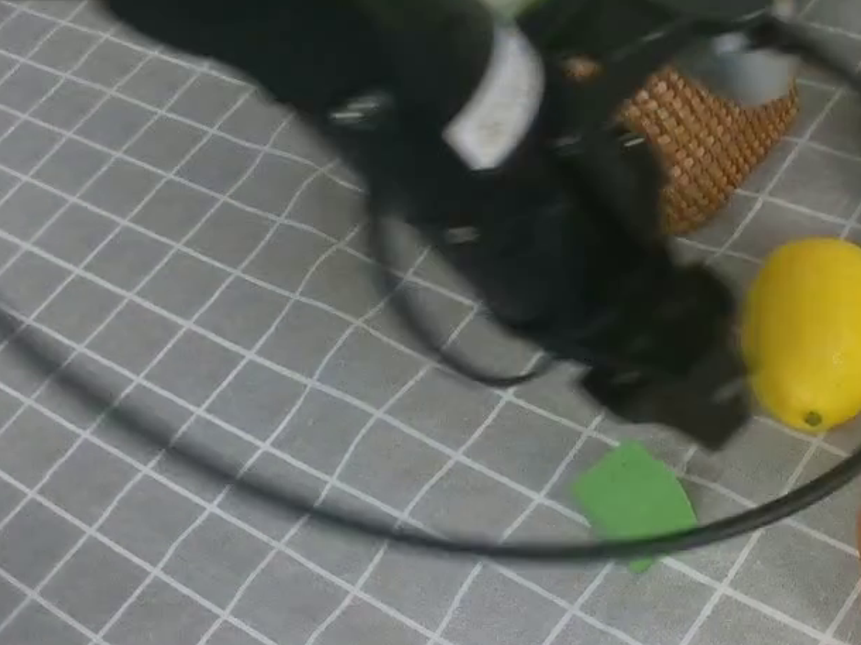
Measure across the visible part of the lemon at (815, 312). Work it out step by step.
Physical size: about 7.8 cm
Edges: (800, 242), (841, 422)
Apparent size = sqrt((841 - 800)^2 + (422 - 242)^2) = 185 px
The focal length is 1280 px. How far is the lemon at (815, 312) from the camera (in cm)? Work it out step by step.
Depth = focal length * physical size / apparent size = 1280 * 7.8 / 185 = 54.0 cm
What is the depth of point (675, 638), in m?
0.521
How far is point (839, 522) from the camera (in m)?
0.533
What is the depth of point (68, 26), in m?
0.880
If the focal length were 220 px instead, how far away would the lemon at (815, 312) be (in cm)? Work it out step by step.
Depth = focal length * physical size / apparent size = 220 * 7.8 / 185 = 9.3 cm
